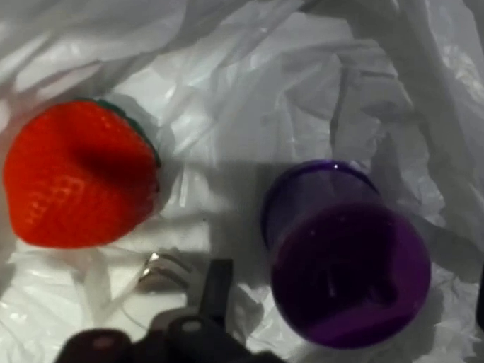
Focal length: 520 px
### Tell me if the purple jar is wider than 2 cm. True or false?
true

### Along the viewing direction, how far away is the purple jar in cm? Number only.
13.8

